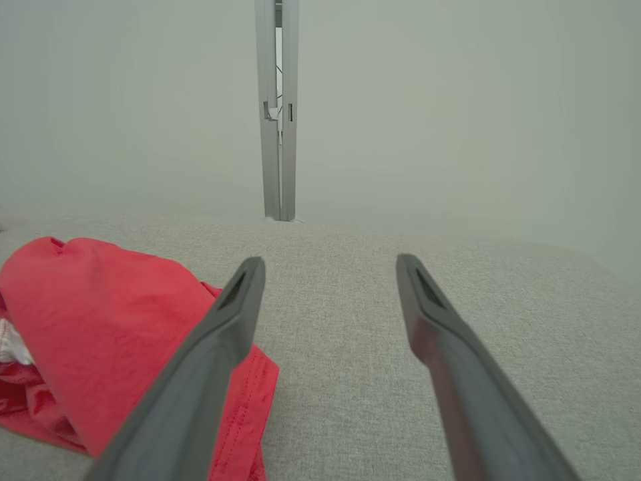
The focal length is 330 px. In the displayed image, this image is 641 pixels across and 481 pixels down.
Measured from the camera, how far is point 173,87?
0.690 metres

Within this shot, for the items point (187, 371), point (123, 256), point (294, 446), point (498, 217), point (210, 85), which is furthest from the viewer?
point (498, 217)

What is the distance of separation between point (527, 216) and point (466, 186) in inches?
6.45

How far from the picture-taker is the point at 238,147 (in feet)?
2.417

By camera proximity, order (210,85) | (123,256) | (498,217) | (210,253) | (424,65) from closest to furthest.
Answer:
1. (123,256)
2. (210,253)
3. (424,65)
4. (210,85)
5. (498,217)

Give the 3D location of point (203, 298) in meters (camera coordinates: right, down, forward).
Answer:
(-0.082, 0.040, 0.229)

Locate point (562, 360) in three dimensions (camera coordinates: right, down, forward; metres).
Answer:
(0.202, 0.100, 0.272)

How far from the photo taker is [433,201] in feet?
2.471

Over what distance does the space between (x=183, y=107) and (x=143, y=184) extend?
222 millimetres

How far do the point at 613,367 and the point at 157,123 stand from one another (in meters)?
0.849

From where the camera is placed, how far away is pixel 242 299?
88 millimetres

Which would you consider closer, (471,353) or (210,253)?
(471,353)

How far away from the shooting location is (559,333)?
11.86 inches

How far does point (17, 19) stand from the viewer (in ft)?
2.139

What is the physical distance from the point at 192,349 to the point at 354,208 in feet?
2.371

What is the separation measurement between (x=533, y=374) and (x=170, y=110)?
778mm

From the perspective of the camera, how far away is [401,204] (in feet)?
2.507

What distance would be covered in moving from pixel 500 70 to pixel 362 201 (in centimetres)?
37.1

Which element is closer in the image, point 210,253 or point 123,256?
point 123,256

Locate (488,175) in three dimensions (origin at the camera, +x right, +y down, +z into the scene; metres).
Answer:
(0.365, -0.141, 0.714)

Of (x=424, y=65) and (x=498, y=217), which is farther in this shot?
(x=498, y=217)

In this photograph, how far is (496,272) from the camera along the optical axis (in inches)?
15.39

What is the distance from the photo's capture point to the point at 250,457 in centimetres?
17.1
